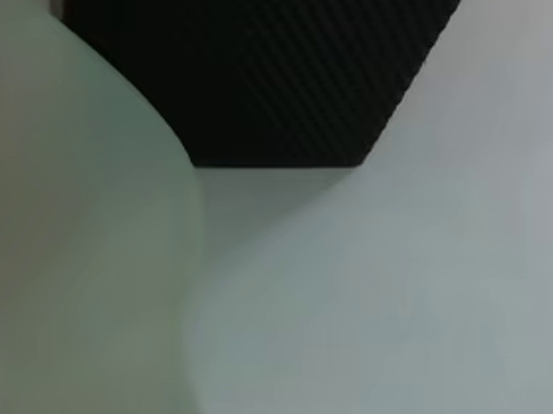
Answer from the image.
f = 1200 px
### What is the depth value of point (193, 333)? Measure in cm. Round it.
26 cm

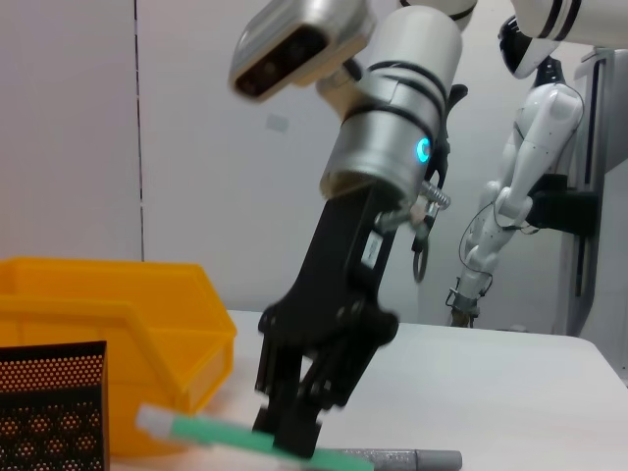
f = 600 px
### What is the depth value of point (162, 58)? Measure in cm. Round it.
83 cm

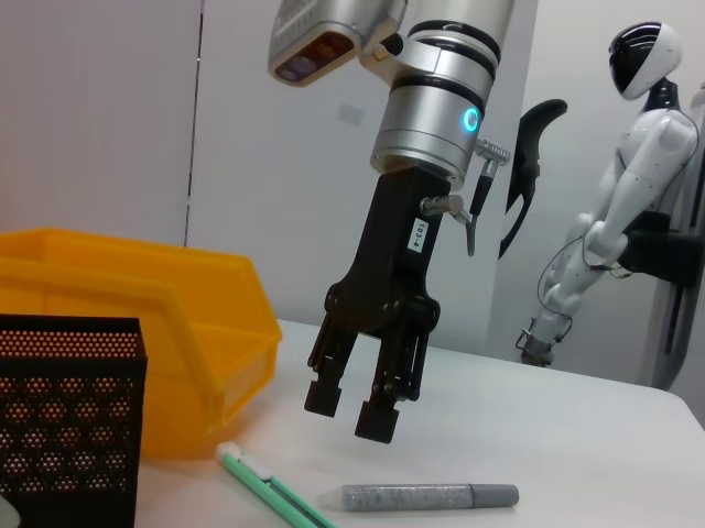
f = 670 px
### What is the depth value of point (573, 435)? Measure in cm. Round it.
57 cm

